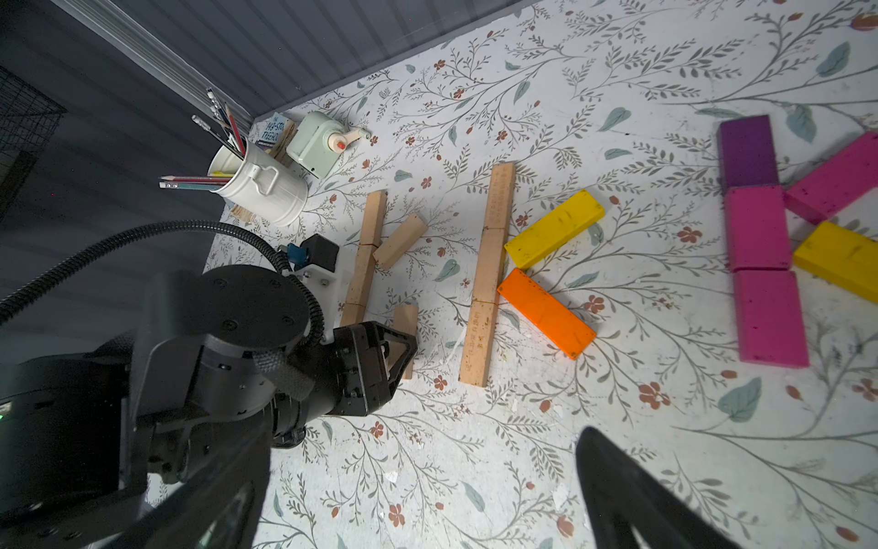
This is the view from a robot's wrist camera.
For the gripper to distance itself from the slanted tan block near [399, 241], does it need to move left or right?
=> Right.
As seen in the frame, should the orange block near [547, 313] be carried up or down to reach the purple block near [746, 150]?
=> Up.
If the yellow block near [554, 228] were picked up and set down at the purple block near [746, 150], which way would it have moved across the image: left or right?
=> Right.
